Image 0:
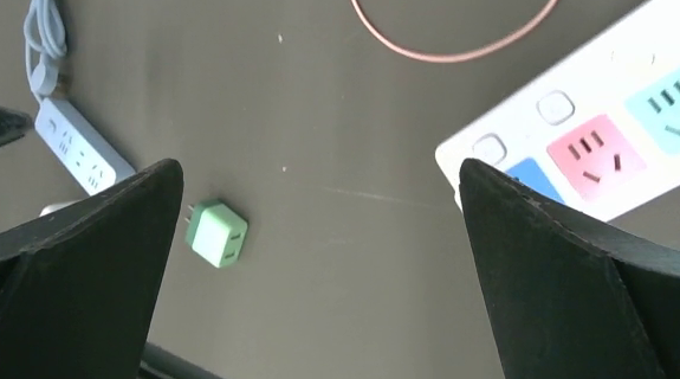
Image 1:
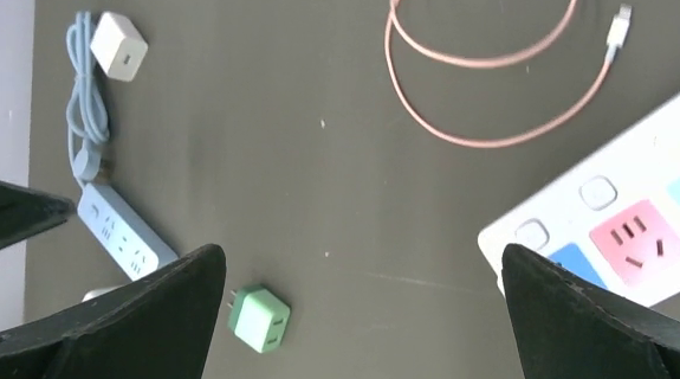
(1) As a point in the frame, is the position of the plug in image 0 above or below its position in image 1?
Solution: Above.
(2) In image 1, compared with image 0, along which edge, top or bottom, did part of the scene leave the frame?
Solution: Bottom.
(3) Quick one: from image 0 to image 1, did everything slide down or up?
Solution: Down.
